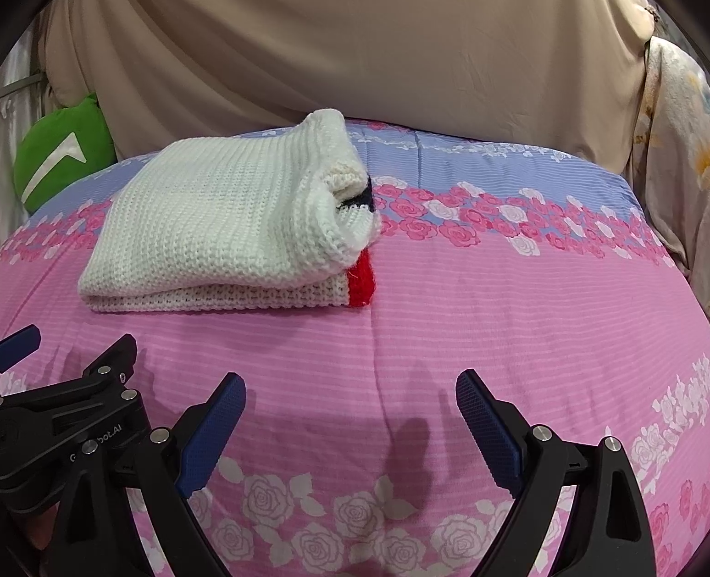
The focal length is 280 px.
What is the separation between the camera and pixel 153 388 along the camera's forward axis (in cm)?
12.7

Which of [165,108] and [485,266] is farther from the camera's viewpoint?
[165,108]

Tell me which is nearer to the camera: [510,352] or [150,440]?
[150,440]

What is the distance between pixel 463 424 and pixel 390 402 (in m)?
0.039

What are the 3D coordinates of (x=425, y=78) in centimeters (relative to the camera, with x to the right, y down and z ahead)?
(11.9, -35.6, 37.8)

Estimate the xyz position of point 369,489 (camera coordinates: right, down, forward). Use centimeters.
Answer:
(0.7, 8.7, 10.2)

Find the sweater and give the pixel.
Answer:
(225,224)

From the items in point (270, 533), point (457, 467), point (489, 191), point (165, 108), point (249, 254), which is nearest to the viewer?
point (270, 533)

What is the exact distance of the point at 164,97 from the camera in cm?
39.5

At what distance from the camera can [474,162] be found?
36.5cm

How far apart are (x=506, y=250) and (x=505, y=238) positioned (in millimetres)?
20

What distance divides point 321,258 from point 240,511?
0.412ft

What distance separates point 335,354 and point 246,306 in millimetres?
63

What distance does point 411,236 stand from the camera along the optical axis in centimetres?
22.9

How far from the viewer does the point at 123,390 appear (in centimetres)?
8.1

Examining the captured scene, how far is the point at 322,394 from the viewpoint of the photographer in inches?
5.31

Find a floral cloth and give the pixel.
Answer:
[679, 174]

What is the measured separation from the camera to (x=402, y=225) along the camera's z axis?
0.790 feet

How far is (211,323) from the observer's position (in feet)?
0.533
